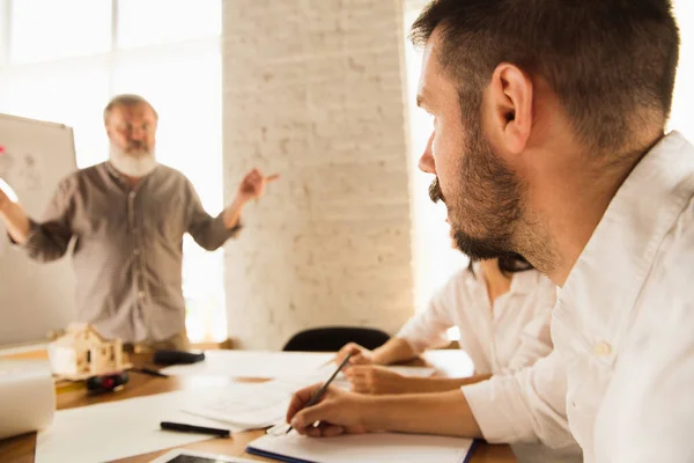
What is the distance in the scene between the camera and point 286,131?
109 inches

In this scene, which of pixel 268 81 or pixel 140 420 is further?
pixel 268 81

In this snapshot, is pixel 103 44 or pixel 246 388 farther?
pixel 103 44

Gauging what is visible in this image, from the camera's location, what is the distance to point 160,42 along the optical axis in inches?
122

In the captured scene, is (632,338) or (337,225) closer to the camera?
(632,338)

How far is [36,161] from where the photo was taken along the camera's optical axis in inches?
83.2

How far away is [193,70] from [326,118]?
0.89 metres

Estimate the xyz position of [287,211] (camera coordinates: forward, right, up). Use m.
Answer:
(2.74, -0.31, 0.10)

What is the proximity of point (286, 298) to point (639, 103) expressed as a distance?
2326 mm

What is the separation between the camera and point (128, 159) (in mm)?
2309

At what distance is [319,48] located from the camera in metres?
2.74

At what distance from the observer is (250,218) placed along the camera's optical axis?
2771mm

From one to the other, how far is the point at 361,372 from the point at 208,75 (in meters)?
2.43

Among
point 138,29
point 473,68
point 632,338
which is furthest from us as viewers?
point 138,29

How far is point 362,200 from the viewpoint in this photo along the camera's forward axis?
2645 mm

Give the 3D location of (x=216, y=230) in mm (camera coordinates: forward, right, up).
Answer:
(2305, -563, 3)

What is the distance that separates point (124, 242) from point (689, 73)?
261 centimetres

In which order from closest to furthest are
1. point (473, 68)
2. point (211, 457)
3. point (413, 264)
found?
point (473, 68)
point (211, 457)
point (413, 264)

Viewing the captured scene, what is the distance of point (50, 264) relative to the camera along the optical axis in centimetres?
204

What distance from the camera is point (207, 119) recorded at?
2965 mm

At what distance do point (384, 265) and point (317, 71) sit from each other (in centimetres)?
105

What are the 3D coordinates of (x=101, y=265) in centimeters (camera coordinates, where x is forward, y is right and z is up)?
(215, -99, -14)

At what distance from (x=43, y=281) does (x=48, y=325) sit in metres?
0.16
